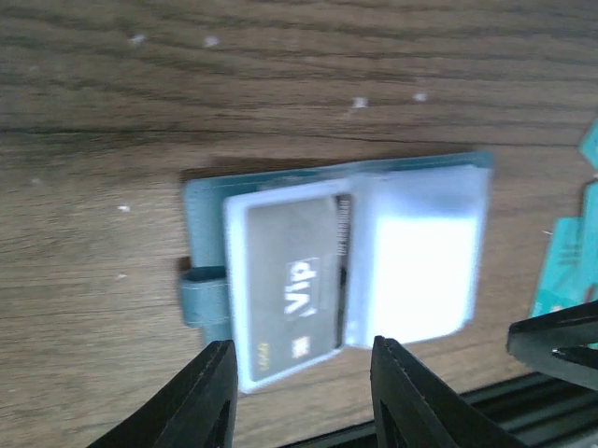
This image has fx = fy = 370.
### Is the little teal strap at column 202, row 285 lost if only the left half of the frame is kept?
no

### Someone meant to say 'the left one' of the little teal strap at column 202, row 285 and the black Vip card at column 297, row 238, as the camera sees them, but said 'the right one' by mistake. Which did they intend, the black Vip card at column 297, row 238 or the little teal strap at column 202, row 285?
the little teal strap

